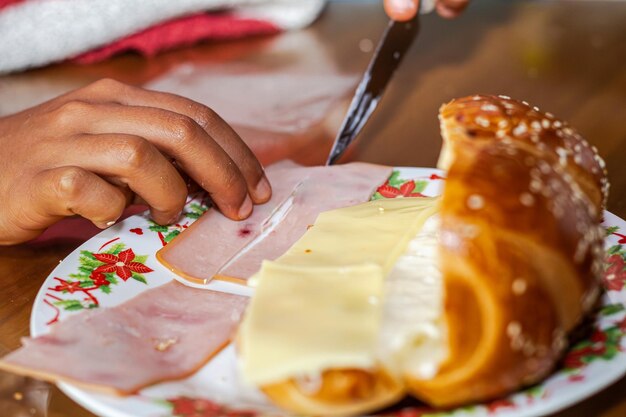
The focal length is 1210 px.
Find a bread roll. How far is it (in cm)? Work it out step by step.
Location: (492, 263)
Endpoints: (360, 413), (573, 131)
Size in pixels = sqrt((573 - 360)**2 + (413 - 131)**2) = 353 px
True size ~ 12.6 cm
Distance = focal length * true size / size in pixels = 1210 * 12.6 / 353 = 43.2 cm
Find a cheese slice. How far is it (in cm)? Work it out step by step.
Location: (327, 292)
Endpoints: (251, 382), (411, 198)
Size in pixels = sqrt((411 - 251)**2 + (382 - 198)**2) = 244 px
True size ~ 8.9 cm
Distance = focal length * true size / size in pixels = 1210 * 8.9 / 244 = 44.1 cm
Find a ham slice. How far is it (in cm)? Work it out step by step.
Location: (267, 222)
Endpoints: (171, 270), (385, 166)
Size in pixels = sqrt((385 - 171)**2 + (270 - 166)**2) = 238 px
True size ~ 11.3 cm
Distance = focal length * true size / size in pixels = 1210 * 11.3 / 238 = 57.4 cm
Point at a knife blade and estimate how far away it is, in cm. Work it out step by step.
Location: (374, 82)
Endpoints: (330, 164), (418, 14)
Size in pixels = sqrt((418 - 330)**2 + (164 - 14)**2) = 174 px
True size ~ 10.1 cm
Distance = focal length * true size / size in pixels = 1210 * 10.1 / 174 = 70.2 cm
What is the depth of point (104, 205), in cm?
53.2
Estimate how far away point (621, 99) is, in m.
0.74
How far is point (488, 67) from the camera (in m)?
0.80
